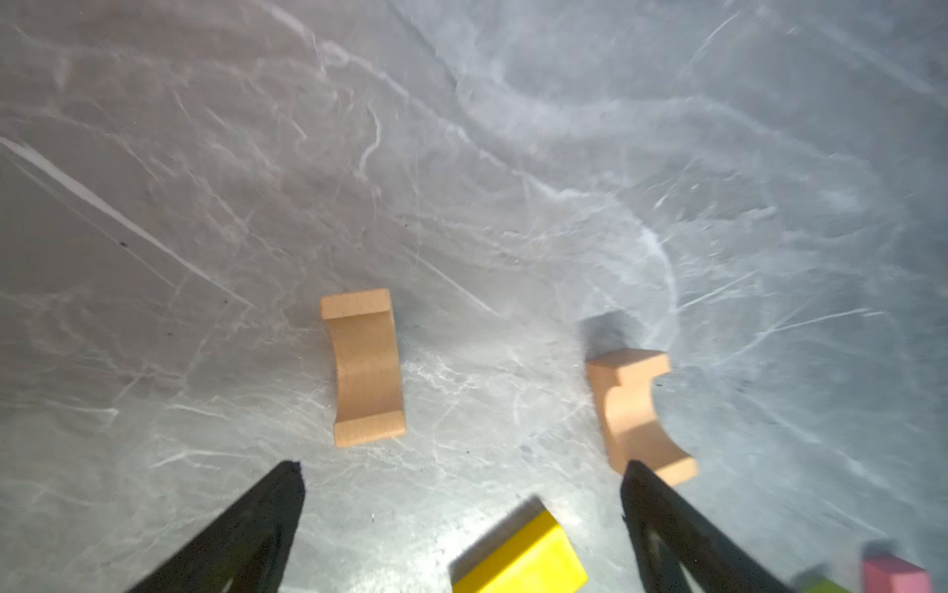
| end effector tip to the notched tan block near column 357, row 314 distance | 78 millimeters |
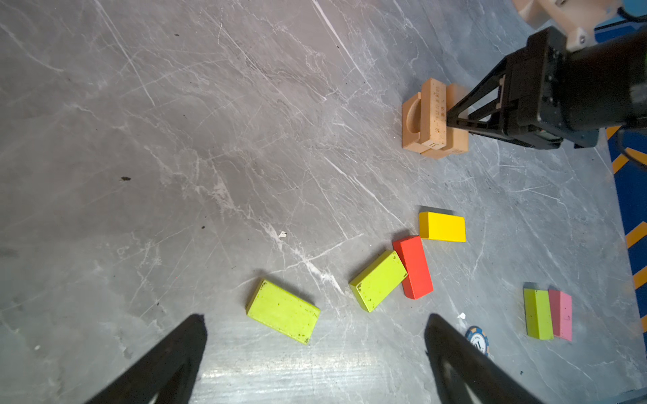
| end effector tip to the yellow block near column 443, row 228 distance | 240 millimeters |
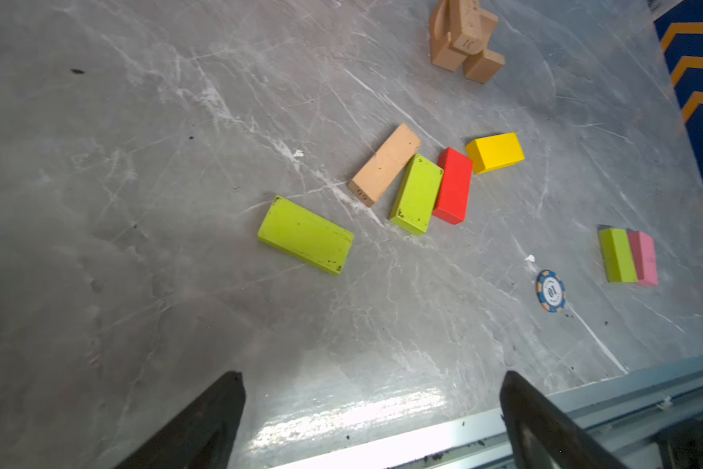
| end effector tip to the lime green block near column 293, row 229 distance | 115 millimeters |
